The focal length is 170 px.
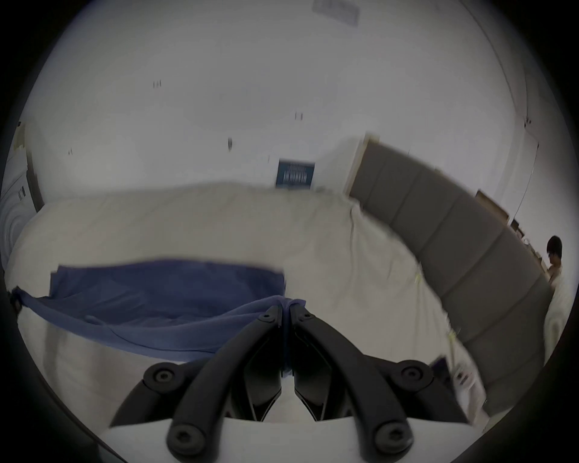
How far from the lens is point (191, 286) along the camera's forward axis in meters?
0.248

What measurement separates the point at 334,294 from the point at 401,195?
0.415 meters

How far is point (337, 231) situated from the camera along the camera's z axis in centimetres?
44.4

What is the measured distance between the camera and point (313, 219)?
18.68 inches

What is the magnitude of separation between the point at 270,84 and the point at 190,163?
0.472 meters

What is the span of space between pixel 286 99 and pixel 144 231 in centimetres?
68.0

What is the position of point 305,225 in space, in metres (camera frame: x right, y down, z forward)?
(0.039, -0.018, 0.449)

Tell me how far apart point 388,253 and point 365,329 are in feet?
0.753

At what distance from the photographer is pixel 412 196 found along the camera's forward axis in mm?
440

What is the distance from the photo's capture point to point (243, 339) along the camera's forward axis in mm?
66

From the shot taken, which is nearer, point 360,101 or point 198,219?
point 198,219

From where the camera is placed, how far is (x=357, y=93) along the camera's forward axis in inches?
22.63

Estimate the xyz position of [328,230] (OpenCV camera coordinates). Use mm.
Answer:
(100, -3, 441)

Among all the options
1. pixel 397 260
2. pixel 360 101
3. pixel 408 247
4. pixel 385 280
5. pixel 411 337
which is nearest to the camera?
pixel 411 337

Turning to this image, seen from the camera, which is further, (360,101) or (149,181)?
(360,101)

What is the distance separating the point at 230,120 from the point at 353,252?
65.4 cm

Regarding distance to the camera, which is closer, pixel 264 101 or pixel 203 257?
pixel 203 257

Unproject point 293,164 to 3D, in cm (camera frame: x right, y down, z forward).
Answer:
(1.8, -31.5, 76.4)

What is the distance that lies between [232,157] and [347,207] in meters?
0.516

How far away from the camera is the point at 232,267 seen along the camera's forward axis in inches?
11.65

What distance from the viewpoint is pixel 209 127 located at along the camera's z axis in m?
0.559

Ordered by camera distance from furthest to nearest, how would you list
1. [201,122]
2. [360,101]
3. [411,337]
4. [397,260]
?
[360,101], [201,122], [397,260], [411,337]

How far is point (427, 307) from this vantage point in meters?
0.279
